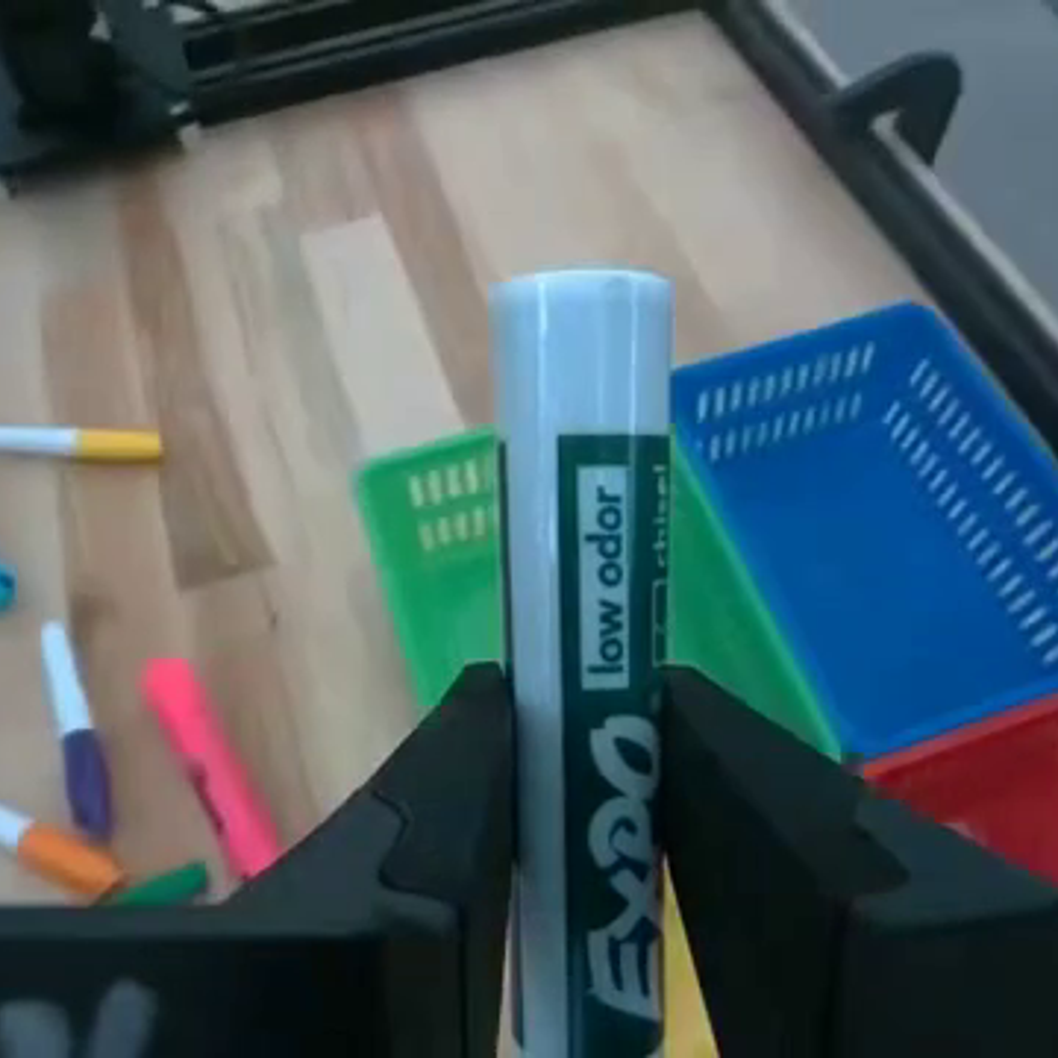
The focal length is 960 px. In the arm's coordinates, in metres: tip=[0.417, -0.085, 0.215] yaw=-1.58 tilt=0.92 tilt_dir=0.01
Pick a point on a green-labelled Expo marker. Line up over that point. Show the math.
Green-labelled Expo marker: pixel (583, 530)
Spot straight below the gripper: (580, 694)
Gap right in the picture ~ -0.001 m
Gap up in the picture ~ 0.006 m
Picture right, in the arm's axes = (cos(yaw), sin(yaw)) = (cos(-1.58), sin(-1.58)) = (-0.009, -1.000)
Picture up, in the arm's axes = (-sin(yaw), cos(yaw)) = (1.000, -0.009)
Move = gap right * picture right + gap up * picture up = -0.001 * (-0.009, -1.000) + 0.006 * (1.000, -0.009) = (0.006, 0.001) m
Goal = tip + move = (0.417, -0.085) + (0.006, 0.001) = (0.423, -0.084) m
Length of the move = sqrt(0.006**2 + 0.001**2) = 0.006 m
Lined up to begin with (within 0.02 m)? 0.006 < 0.02, so yes
